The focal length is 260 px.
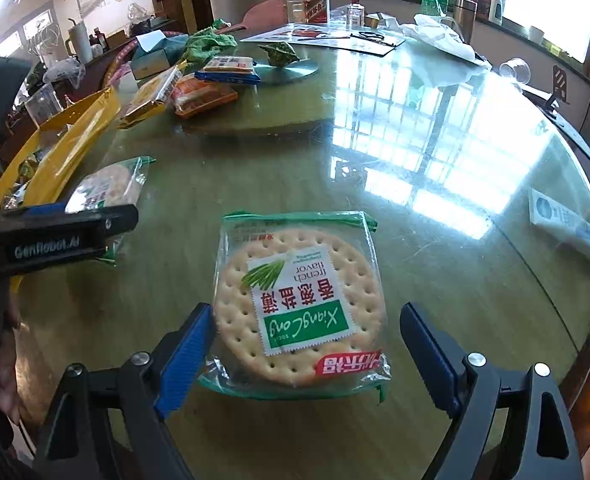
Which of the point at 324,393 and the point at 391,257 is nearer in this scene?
the point at 324,393

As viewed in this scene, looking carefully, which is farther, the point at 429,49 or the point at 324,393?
the point at 429,49

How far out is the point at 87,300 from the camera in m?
0.163

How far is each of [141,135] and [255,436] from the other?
358mm

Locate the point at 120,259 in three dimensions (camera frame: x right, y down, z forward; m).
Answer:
(-0.147, 0.017, 0.182)

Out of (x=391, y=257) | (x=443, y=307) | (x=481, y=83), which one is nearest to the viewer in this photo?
(x=443, y=307)

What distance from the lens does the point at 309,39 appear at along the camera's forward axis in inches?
16.09

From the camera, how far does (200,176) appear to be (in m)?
0.225

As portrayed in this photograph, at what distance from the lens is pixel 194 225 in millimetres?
195

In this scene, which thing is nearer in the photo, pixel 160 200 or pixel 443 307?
pixel 443 307

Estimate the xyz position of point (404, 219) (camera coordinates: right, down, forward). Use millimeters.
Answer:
(81, -15, 180)

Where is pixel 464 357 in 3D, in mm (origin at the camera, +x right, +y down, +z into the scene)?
(56, 39, 66)

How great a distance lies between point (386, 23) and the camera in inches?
20.65

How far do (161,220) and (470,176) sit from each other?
28.2 cm

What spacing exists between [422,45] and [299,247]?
599 millimetres

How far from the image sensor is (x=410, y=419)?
4.28 inches

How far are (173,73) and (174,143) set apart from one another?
0.299ft

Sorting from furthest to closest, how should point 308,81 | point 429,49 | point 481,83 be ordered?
point 429,49 → point 481,83 → point 308,81

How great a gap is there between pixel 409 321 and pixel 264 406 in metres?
0.091

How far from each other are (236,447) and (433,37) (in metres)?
0.649

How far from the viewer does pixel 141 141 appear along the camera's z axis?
27.9cm

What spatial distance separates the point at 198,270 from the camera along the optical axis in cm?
17.3

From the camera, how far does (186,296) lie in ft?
0.533
